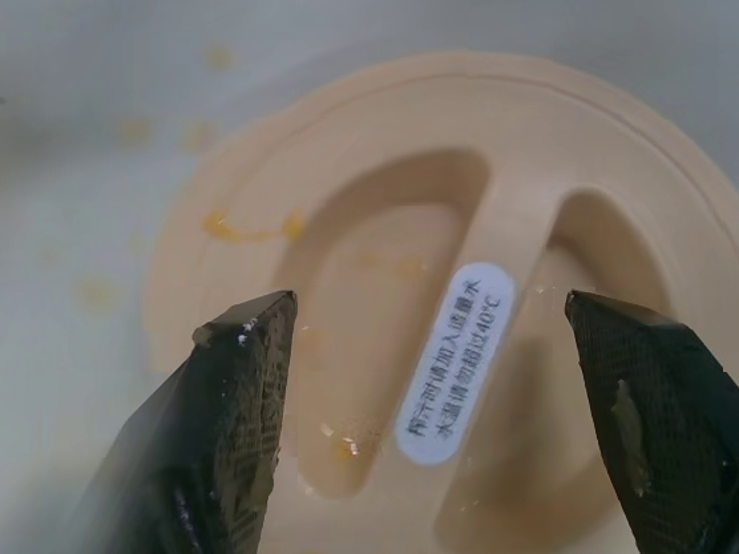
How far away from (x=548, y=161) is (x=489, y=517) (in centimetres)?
7.7

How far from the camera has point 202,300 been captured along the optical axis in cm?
12.3

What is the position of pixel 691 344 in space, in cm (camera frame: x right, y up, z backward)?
(4.8, -1.0, -7.5)

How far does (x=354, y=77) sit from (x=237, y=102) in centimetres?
3.7

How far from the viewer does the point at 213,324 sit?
0.085 meters

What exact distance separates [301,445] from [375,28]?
11.2 cm

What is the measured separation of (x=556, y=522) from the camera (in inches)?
4.10

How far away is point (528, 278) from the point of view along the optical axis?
0.349 feet

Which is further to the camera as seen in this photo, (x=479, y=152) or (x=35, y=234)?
(x=35, y=234)

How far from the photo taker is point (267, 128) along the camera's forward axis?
0.135 m

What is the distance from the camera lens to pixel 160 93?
0.154 metres

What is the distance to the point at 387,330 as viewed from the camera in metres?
0.118

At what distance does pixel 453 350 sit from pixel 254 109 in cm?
9.0

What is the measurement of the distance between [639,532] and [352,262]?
0.247ft

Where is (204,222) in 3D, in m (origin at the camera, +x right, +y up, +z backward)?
(-0.040, 0.013, -0.127)

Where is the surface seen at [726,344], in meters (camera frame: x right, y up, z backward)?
(0.073, -0.014, -0.104)

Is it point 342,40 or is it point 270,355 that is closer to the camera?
point 270,355

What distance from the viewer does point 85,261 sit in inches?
5.91

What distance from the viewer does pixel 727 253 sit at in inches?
4.29

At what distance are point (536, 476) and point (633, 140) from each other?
78mm

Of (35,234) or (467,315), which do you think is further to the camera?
(35,234)
